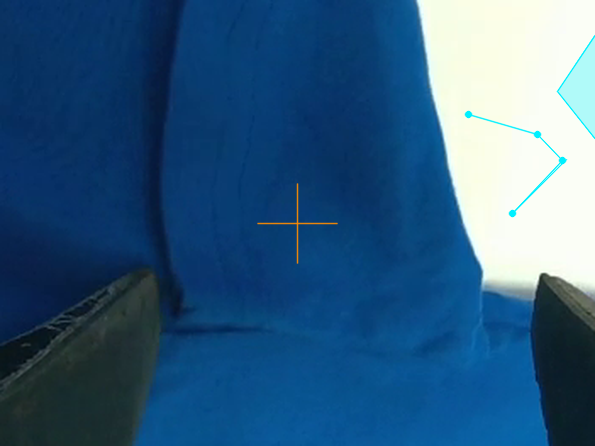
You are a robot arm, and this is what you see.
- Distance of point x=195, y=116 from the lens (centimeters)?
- approx. 15.2 centimetres
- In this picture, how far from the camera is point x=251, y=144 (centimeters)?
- approx. 16.1 centimetres
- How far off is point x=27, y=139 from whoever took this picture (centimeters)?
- approx. 13.5 centimetres
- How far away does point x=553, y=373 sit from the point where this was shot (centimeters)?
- approx. 13.1 centimetres
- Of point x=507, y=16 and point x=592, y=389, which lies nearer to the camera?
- point x=592, y=389
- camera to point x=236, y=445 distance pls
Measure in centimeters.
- approx. 18.3 centimetres
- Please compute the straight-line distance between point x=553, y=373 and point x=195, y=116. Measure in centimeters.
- approx. 8.6 centimetres
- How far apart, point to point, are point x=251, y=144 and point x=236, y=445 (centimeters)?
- approx. 7.5 centimetres
